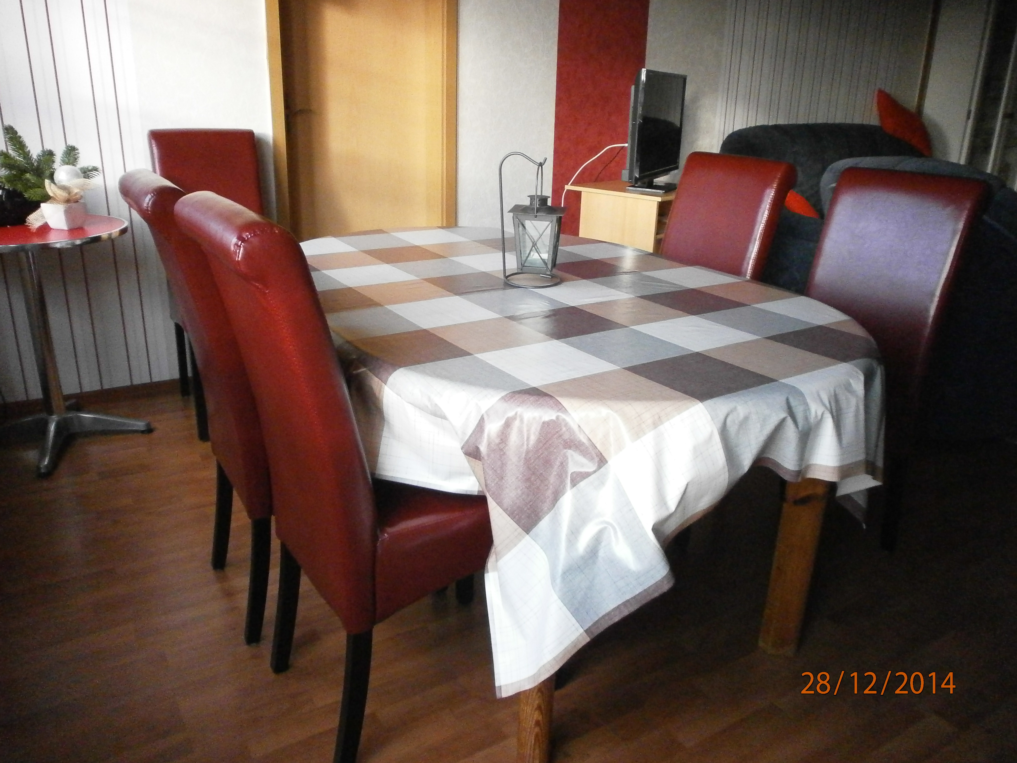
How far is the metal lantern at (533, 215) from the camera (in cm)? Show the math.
Edge pixels: (529, 155), (534, 288)
Physical size ~ 31.5 cm
Size in the image = sqrt((534 - 529)**2 + (288 - 155)**2) = 133 px
Focal length ~ 790 px
Distance from the camera = focal length * physical size / size in the image = 790 * 31.5 / 133 = 187.1 cm
